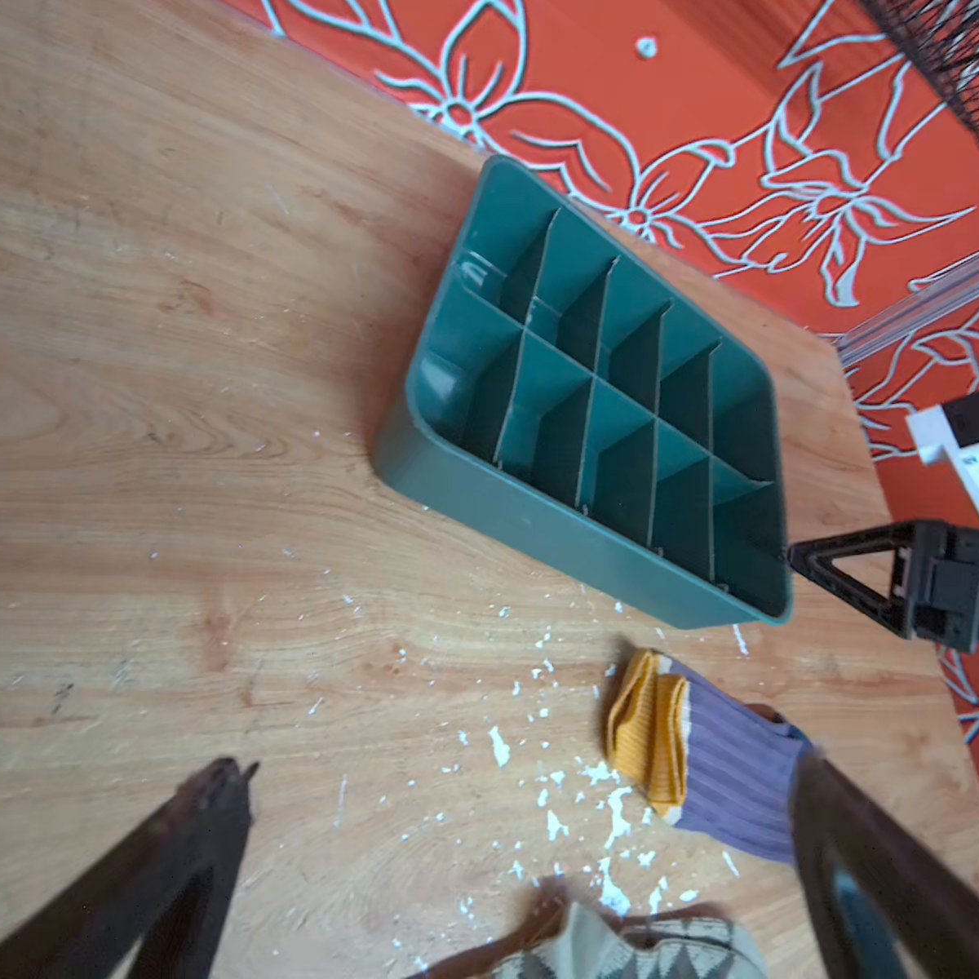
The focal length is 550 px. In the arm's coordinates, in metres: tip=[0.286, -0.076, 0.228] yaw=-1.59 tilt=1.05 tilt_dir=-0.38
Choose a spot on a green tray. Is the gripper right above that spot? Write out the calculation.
Green tray: at (583, 419)
Where the gripper would land: (260, 784)
Offset right in the picture ≈ 0.156 m
Offset up in the picture ≈ 0.205 m
Picture right, in the arm's axes = (cos(yaw), sin(yaw)) = (cos(-1.59), sin(-1.59)) = (-0.019, -1.000)
Picture up, in the arm's axes = (-sin(yaw), cos(yaw)) = (1.000, -0.019)
Move = offset right × picture right + offset up × picture up = 0.156 × (-0.019, -1.000) + 0.205 × (1.000, -0.019) = (0.202, -0.160) m
Target = tip + move = (0.286, -0.076) + (0.202, -0.160) = (0.488, -0.236) m
Distance to move = √(0.202² + (-0.160)²) = 0.258 m
Lined up (within 0.02 m)? 0.258 ≥ 0.02, so no
